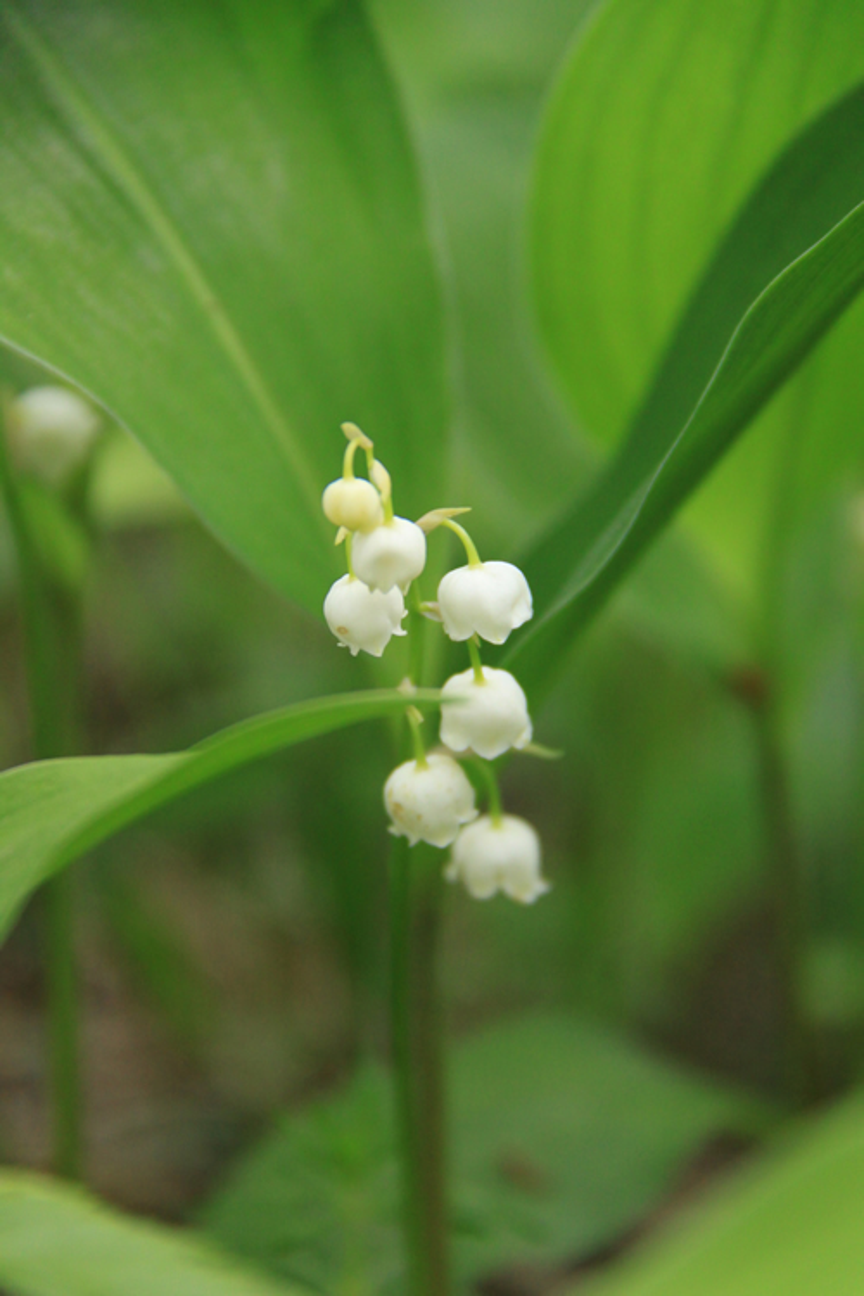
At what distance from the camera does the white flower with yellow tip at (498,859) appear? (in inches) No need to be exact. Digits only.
6
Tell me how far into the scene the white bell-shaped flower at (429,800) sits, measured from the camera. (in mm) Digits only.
133
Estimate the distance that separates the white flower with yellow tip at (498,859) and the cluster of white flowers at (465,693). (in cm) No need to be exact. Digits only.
2
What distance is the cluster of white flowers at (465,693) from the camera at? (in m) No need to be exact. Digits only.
0.13
